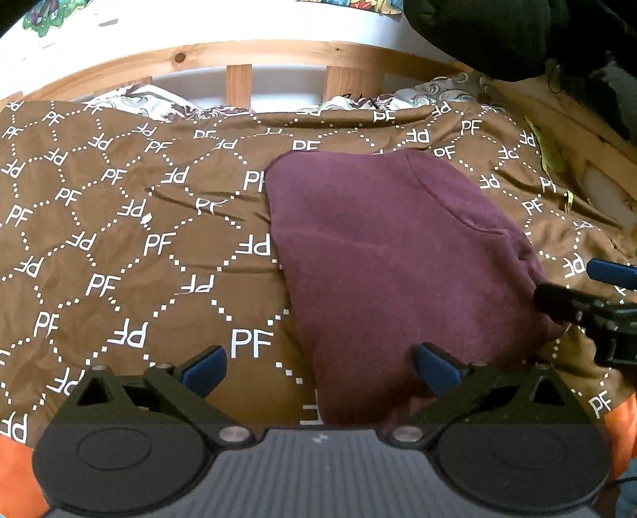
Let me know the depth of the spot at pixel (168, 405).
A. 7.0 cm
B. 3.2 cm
A

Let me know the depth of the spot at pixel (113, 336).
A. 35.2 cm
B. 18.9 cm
B

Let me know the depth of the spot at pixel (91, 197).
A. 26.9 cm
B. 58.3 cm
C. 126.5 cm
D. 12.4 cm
A

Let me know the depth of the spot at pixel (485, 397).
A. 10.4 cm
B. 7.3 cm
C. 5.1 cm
B

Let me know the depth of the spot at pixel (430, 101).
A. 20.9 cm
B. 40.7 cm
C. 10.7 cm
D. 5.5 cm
B

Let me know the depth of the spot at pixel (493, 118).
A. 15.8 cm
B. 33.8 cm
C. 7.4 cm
B

